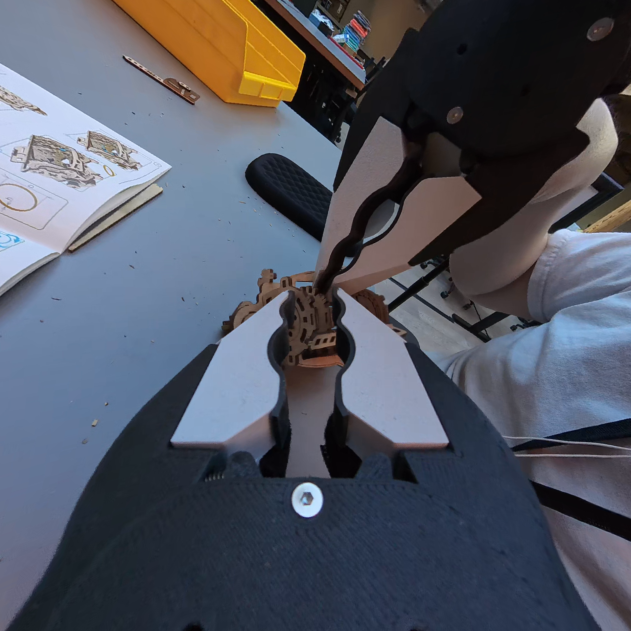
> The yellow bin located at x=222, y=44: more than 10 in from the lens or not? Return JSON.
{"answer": true}
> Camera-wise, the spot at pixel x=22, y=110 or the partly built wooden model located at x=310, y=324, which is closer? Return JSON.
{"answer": "partly built wooden model located at x=310, y=324"}
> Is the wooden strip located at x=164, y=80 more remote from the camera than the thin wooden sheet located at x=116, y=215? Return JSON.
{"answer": true}
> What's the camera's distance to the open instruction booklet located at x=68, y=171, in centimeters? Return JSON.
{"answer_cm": 17.6}
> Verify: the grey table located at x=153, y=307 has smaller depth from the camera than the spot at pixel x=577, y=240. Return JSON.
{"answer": true}
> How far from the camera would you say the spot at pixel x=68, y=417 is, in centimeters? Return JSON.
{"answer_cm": 12.1}
